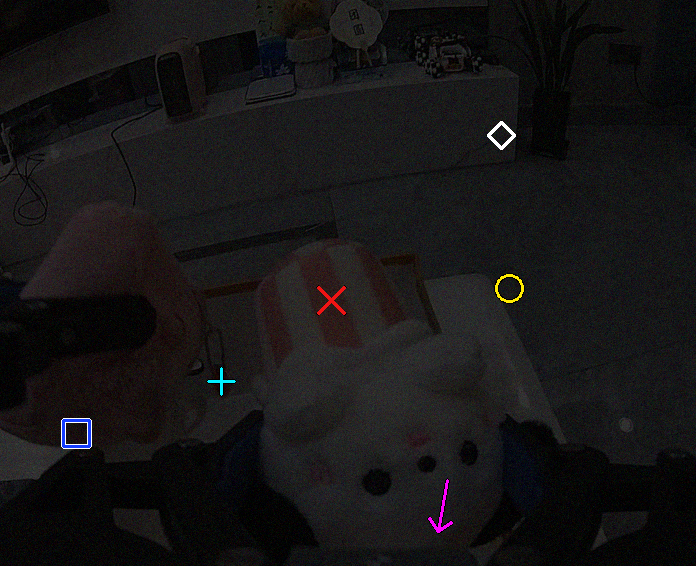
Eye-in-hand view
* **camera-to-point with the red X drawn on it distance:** 0.13 m
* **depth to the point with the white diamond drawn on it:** 1.42 m
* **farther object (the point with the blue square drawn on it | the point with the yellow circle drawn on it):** the point with the yellow circle drawn on it
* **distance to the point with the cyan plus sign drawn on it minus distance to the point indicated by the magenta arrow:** 0.26 m
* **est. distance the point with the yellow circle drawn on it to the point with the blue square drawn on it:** 1.00 m
